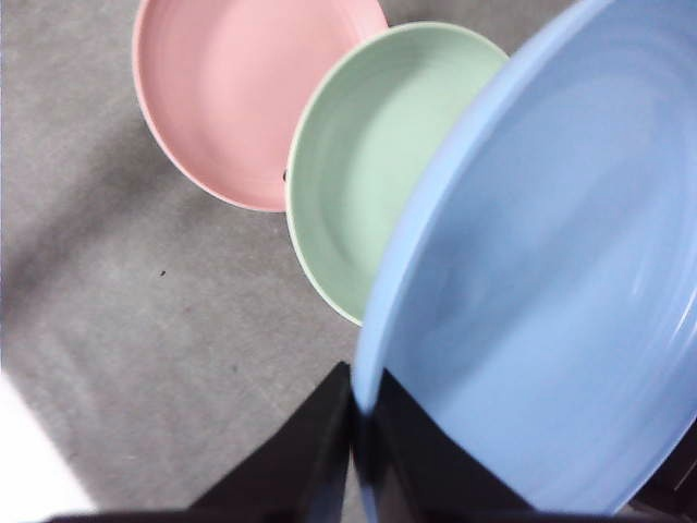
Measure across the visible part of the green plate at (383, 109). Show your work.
Actual size: about 16.1 cm
Edge pixels: (303, 268), (439, 22)
Size in the image = sqrt((439 - 303)^2 + (268 - 22)^2) = 281 px
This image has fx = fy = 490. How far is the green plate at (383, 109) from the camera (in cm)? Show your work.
Depth = focal length * actual size / size in the image = 490 * 16.1 / 281 = 28.1 cm
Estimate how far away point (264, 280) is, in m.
0.41
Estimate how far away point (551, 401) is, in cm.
19.5
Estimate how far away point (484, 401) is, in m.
0.18
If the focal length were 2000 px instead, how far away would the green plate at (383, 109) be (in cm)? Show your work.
Depth = focal length * actual size / size in the image = 2000 * 16.1 / 281 = 114.6 cm
